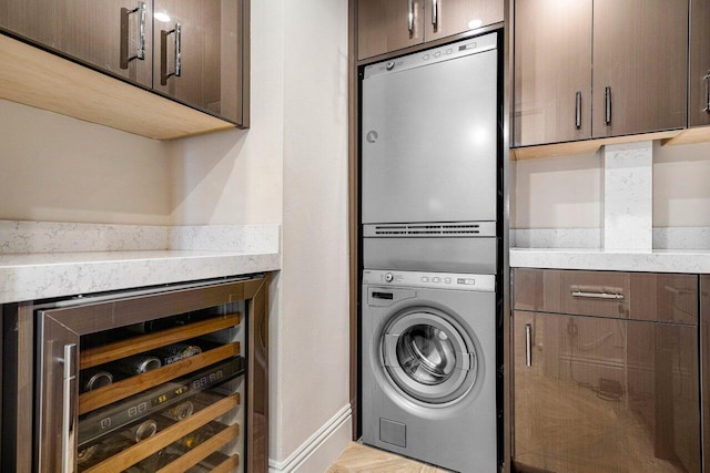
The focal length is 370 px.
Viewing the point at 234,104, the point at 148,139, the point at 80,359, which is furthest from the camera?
the point at 148,139

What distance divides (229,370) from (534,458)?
1.33 metres

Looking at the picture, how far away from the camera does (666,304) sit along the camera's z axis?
139 centimetres

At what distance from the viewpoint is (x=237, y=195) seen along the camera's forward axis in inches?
61.8

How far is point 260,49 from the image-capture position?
152 cm

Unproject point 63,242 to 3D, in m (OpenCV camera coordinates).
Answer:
(-1.12, 0.02, 1.42)

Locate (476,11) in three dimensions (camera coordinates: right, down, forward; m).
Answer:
(0.56, -1.04, 1.70)

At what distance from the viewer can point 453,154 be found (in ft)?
5.68

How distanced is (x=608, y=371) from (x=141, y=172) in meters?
2.18

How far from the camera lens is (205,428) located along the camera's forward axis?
126cm

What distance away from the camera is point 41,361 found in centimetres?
78

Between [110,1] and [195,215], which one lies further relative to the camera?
[195,215]

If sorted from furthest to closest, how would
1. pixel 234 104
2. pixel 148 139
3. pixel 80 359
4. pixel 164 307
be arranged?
pixel 148 139 > pixel 234 104 > pixel 164 307 > pixel 80 359

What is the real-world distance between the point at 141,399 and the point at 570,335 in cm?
156

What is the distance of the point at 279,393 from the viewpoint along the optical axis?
1.45 m

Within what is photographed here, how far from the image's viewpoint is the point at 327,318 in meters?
1.77

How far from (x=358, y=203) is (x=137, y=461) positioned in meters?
1.39

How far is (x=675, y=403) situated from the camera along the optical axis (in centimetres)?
138

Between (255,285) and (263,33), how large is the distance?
1.02m

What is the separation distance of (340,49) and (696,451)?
227 centimetres

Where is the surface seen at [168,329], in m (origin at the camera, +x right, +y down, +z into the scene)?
(-0.56, 0.28, 1.10)

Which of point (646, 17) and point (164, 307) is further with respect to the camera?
point (646, 17)
